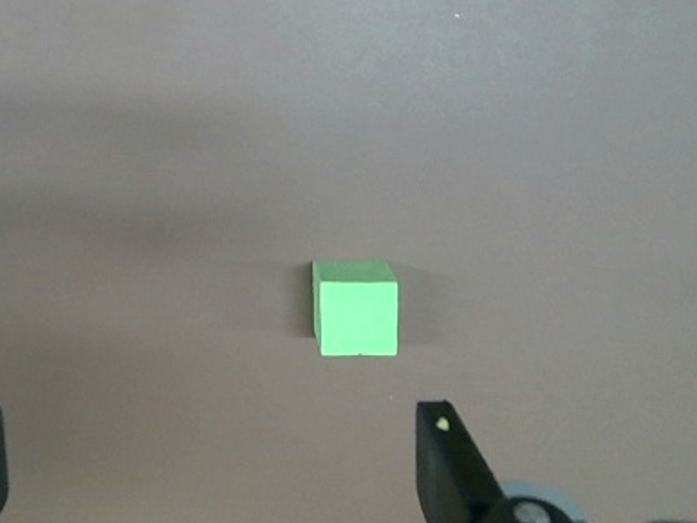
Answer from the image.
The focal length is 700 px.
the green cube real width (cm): 6
